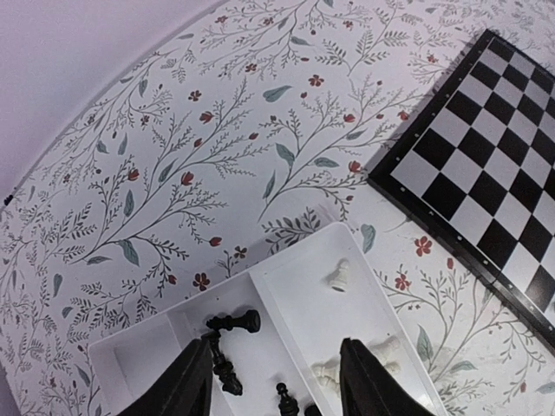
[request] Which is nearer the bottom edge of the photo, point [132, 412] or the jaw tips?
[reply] point [132, 412]
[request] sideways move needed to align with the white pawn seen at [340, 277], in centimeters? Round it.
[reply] 5cm right
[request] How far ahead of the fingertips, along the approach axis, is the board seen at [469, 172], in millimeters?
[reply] 149mm
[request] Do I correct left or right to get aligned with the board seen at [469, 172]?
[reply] right
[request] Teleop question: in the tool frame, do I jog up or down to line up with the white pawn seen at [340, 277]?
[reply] down
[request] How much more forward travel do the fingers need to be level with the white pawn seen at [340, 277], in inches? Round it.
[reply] 5in
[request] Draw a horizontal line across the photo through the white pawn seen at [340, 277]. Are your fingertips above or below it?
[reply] below
